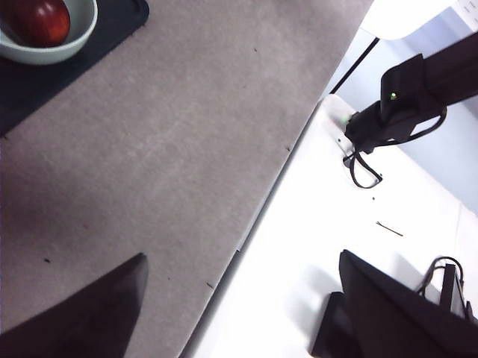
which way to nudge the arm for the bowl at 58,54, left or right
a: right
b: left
b
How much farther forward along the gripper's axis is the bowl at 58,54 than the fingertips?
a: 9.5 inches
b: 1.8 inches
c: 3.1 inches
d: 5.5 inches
a
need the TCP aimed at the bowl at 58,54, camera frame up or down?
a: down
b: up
b
